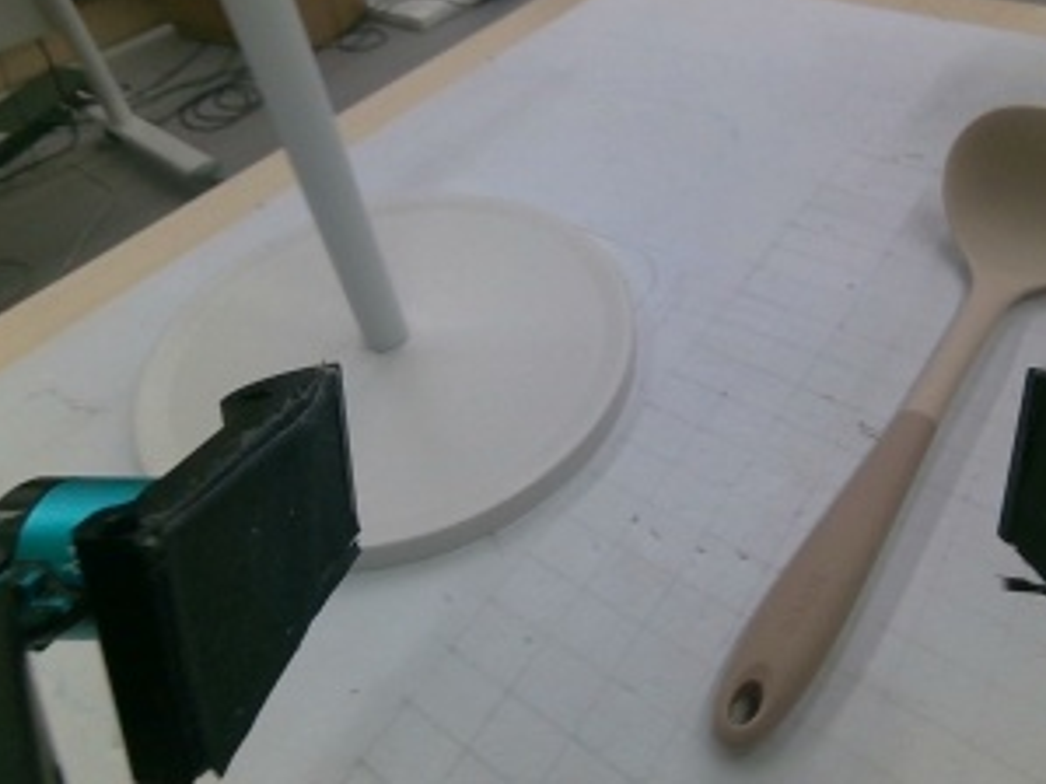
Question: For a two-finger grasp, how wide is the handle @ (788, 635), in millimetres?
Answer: 23

